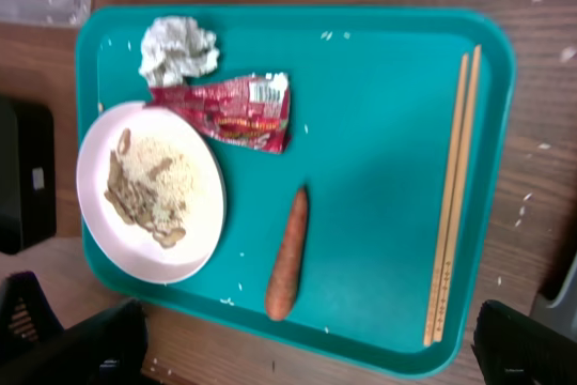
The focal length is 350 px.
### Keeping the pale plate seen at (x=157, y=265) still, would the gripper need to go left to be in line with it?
yes

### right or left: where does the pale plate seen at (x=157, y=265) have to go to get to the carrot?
right

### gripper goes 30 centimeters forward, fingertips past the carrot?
yes

